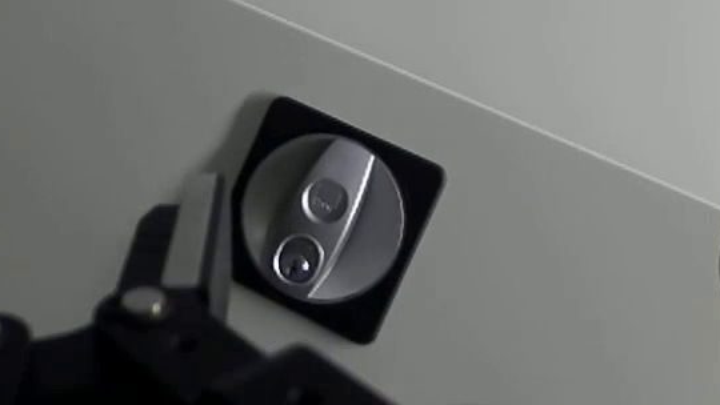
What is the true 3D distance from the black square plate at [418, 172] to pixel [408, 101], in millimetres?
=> Roughly 37 mm.
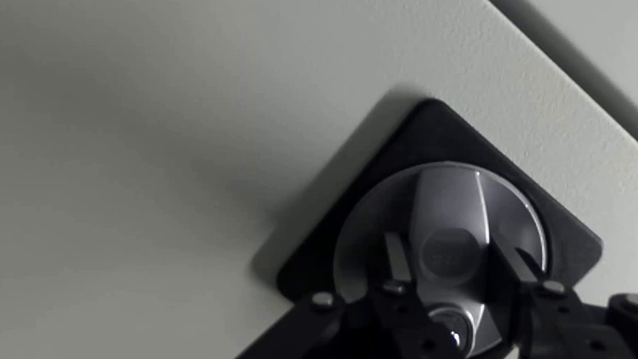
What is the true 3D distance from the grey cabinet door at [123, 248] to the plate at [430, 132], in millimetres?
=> Roughly 107 mm.
